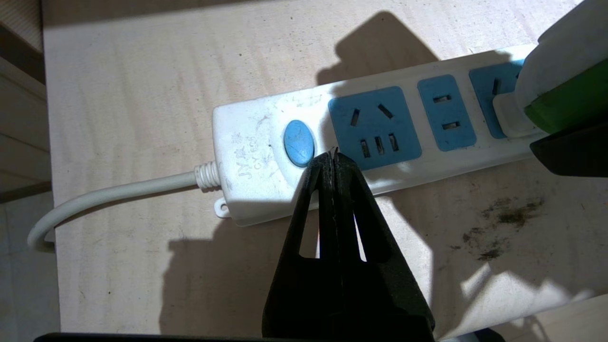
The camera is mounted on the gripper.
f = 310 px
what length is the blue oval button
Measure in centimeters. Roughly 2.3 cm
the blue oval button, width
Measure in centimeters. Roughly 1.4 cm
Which one is farther, camera-wise: the blue oval button or the dark stain? The dark stain
Which one's nearer, the white power strip or the pale table? The white power strip
